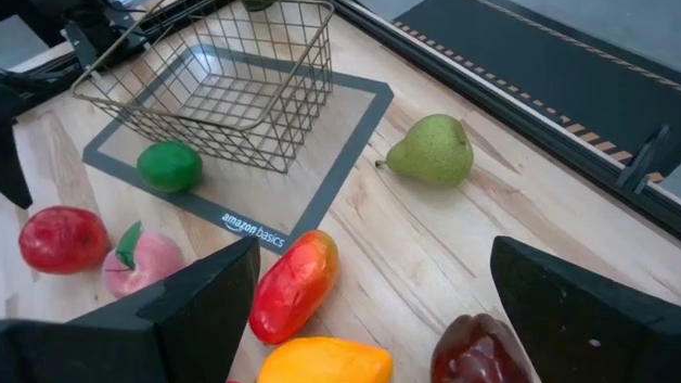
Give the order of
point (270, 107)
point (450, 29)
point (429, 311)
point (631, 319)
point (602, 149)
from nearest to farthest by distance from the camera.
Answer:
point (631, 319)
point (429, 311)
point (270, 107)
point (602, 149)
point (450, 29)

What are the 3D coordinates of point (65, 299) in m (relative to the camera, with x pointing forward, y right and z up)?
(0.417, -0.325, -0.128)

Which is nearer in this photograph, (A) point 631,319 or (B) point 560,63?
(A) point 631,319

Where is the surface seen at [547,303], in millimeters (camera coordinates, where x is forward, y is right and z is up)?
(81, 48, -26)

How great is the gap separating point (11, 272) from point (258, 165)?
0.341 metres

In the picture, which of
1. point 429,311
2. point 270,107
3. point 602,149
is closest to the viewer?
point 429,311

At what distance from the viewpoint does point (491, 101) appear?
17.89 inches

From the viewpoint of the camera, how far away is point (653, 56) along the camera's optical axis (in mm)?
1539

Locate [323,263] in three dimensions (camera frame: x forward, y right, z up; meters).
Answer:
(0.334, -0.016, -0.067)

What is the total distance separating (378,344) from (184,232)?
0.270 m

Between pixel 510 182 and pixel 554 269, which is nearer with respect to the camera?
pixel 554 269

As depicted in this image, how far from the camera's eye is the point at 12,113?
29.5 centimetres

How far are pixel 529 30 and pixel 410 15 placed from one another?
642mm

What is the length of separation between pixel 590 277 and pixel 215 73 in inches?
25.00

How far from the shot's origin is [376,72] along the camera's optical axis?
1.780 feet

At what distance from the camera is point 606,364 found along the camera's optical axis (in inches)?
2.59

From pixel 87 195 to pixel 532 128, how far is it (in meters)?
0.602

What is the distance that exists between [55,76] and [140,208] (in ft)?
1.262

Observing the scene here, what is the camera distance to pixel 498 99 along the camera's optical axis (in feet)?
1.496

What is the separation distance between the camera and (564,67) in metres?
1.590

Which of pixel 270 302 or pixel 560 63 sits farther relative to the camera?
pixel 560 63

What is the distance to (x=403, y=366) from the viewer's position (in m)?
0.322

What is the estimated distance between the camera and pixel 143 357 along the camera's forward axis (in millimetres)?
55
